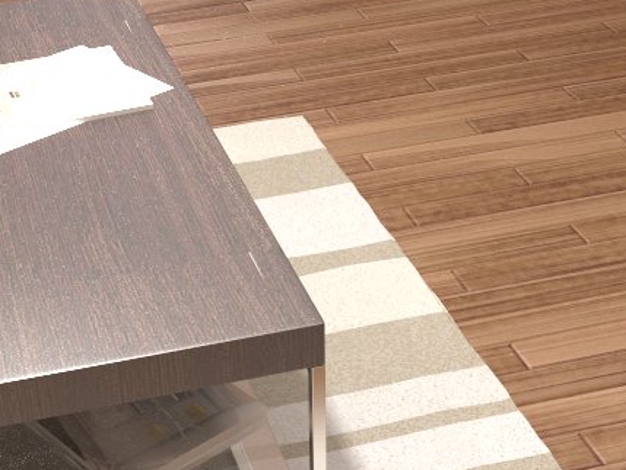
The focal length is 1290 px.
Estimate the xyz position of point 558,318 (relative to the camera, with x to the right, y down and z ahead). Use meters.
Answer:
(0.44, 0.15, 2.36)

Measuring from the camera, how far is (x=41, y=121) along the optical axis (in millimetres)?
1787

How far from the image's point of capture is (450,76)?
3293 mm

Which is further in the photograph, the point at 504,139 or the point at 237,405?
the point at 504,139

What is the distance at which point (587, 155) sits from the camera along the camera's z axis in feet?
9.54

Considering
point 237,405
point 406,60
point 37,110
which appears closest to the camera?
point 237,405

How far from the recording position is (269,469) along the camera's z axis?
160cm

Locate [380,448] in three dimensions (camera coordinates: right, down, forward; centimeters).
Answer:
(10, 34, 204)

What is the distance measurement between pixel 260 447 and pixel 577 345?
84cm

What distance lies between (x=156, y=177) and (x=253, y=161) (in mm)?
1251

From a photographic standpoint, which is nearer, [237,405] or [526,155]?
[237,405]

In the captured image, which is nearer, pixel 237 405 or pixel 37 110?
pixel 237 405

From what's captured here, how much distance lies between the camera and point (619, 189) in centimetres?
277

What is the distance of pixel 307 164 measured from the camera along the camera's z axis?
2881mm

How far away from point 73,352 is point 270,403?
0.85 meters

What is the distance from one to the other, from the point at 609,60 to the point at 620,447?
153 centimetres

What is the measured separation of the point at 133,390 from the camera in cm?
133

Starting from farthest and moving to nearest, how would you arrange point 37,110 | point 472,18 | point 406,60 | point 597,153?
point 472,18 > point 406,60 > point 597,153 > point 37,110

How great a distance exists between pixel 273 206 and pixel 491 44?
1022 millimetres

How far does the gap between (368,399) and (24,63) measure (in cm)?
78

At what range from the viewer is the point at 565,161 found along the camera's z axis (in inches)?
114

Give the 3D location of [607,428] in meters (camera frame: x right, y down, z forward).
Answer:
(0.47, 0.31, 2.09)

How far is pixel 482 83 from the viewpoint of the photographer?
3250mm
